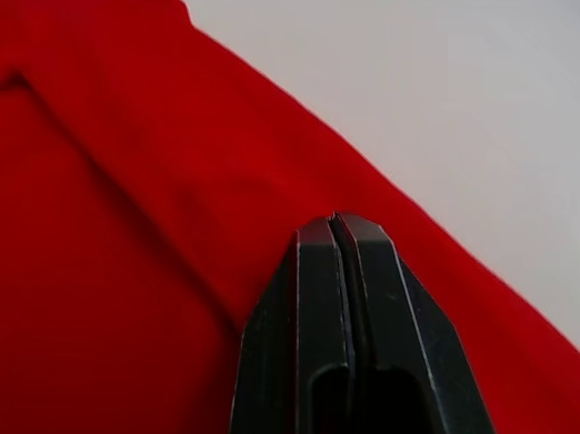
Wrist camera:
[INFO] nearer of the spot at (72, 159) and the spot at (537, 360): the spot at (537, 360)
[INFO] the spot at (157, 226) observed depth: 10.1 cm
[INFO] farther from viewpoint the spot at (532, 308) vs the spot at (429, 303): the spot at (532, 308)
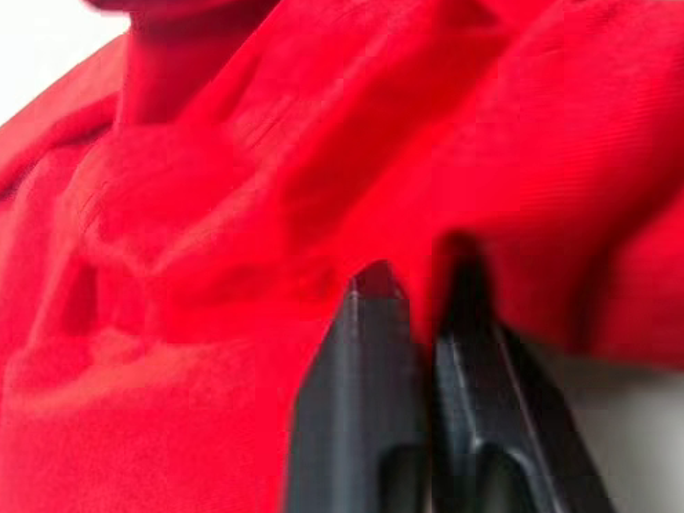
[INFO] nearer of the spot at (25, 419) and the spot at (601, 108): the spot at (601, 108)
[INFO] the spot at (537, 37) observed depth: 7.5 cm
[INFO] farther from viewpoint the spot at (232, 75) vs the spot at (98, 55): the spot at (98, 55)
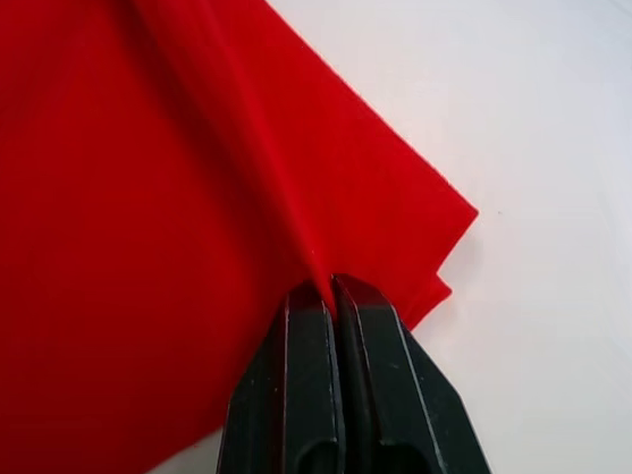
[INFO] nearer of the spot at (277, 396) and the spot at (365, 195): the spot at (277, 396)
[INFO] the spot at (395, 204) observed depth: 11.1 cm
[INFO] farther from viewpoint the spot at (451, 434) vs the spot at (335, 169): the spot at (335, 169)
